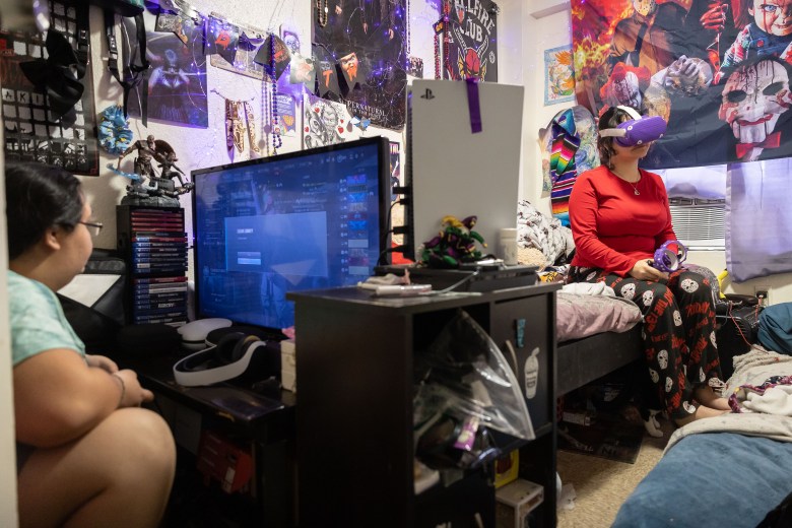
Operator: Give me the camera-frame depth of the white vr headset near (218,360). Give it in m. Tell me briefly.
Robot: It's 1.58 m away.
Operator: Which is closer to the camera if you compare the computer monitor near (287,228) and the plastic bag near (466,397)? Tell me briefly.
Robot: The nearer one is the plastic bag.
